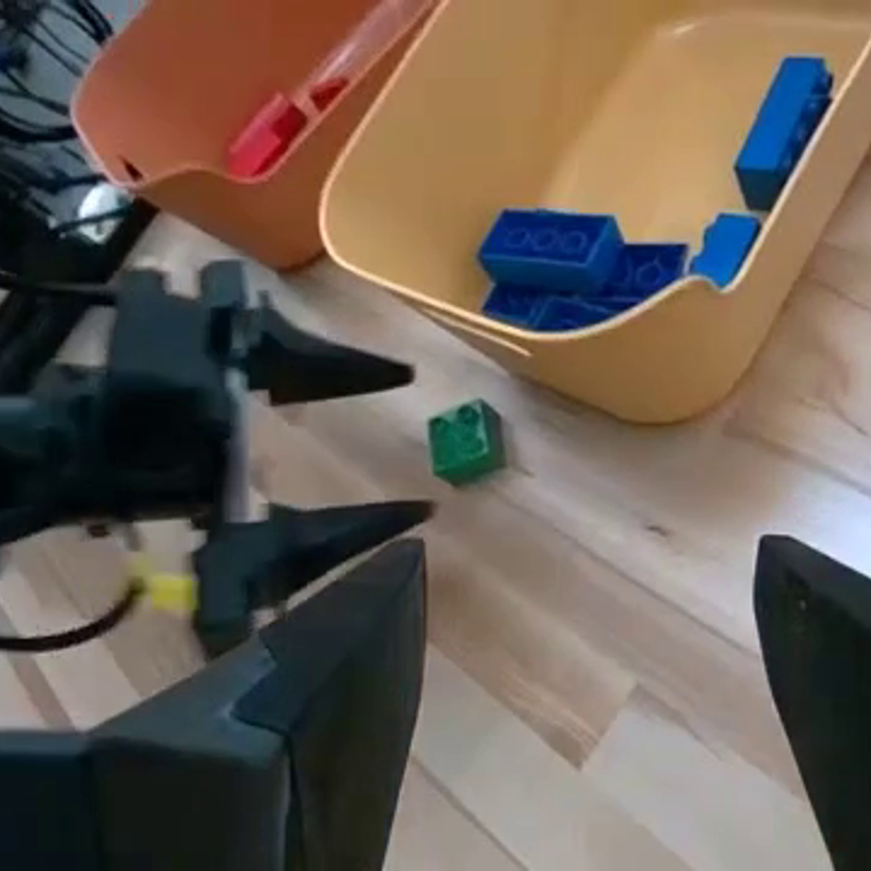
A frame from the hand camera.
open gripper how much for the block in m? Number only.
0.039
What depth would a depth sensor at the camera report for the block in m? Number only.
0.390
